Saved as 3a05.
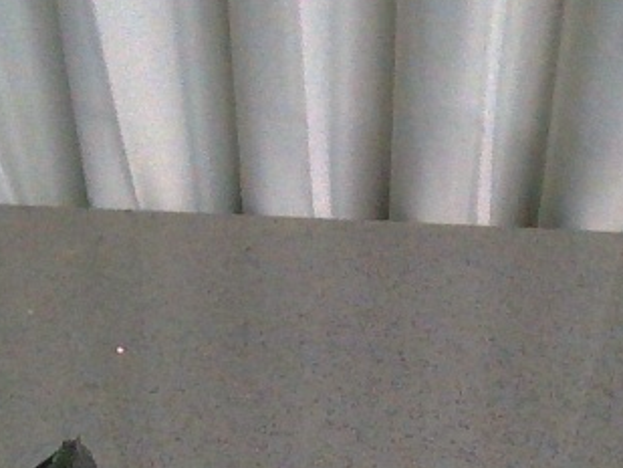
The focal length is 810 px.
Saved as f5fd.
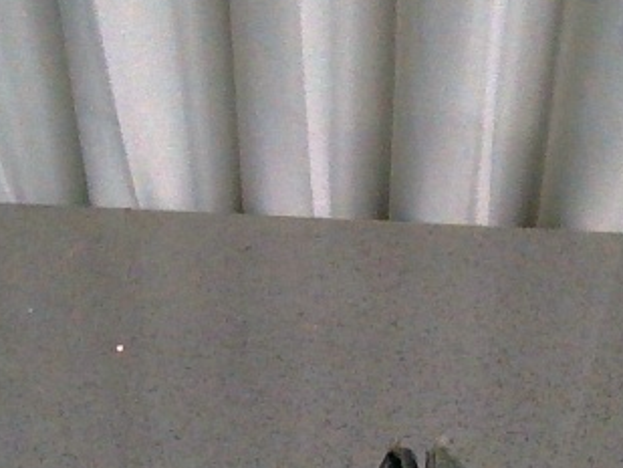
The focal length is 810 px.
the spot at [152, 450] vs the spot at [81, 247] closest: The spot at [152, 450].
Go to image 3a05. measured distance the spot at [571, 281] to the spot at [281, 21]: 302 millimeters.
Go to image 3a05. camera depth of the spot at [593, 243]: 691 millimeters.
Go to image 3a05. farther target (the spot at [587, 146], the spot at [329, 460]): The spot at [587, 146].
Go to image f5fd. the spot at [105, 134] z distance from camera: 693 millimeters.
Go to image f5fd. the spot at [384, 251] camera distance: 675 millimeters.
